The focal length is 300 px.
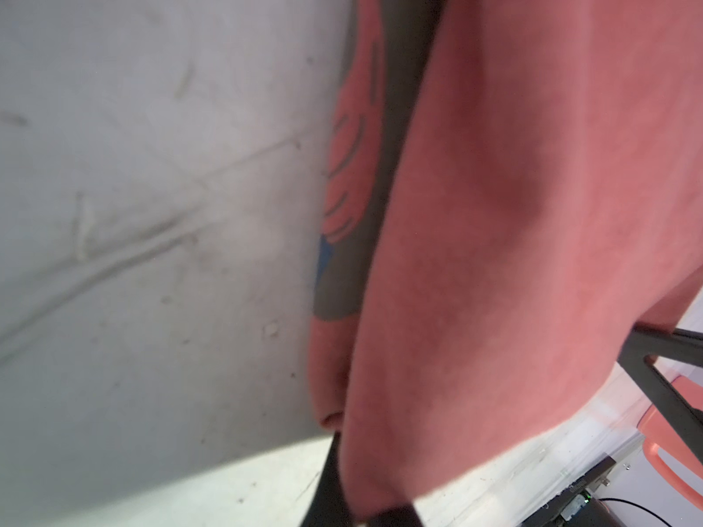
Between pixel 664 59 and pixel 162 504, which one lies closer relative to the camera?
pixel 664 59

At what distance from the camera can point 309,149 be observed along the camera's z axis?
52mm

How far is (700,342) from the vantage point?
140mm

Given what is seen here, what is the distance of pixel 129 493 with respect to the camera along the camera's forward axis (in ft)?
0.238

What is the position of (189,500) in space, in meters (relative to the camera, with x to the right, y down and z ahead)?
(-0.044, 0.060, 0.082)

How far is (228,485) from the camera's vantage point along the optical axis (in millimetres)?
87

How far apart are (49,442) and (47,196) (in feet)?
0.149

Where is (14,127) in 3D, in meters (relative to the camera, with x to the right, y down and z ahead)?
(-0.042, -0.016, 0.038)

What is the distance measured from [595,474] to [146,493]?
0.545 meters

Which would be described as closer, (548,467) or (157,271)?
(157,271)

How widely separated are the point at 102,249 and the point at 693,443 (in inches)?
9.75

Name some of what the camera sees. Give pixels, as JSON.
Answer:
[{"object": "cloth", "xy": [542, 229]}]

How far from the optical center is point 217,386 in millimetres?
69

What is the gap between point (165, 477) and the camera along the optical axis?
7.5 cm

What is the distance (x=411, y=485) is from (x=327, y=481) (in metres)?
0.020

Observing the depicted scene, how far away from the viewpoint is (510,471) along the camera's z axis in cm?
20.8

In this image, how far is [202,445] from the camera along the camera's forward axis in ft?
0.250

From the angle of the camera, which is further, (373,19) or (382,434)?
(382,434)
